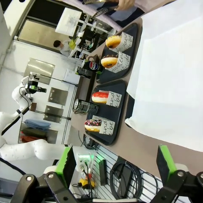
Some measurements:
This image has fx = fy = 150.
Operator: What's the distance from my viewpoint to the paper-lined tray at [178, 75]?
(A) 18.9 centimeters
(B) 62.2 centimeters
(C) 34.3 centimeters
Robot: (C) 34.3 centimeters
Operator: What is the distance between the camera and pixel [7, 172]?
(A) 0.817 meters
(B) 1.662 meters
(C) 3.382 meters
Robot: (C) 3.382 meters
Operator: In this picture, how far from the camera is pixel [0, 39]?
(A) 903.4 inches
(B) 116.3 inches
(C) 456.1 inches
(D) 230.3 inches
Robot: (B) 116.3 inches
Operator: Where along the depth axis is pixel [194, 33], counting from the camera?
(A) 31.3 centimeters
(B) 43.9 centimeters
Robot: (A) 31.3 centimeters
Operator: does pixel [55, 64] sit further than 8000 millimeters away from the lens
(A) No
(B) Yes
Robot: (A) No
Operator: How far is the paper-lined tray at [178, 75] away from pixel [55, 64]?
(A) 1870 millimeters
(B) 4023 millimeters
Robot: (B) 4023 millimeters
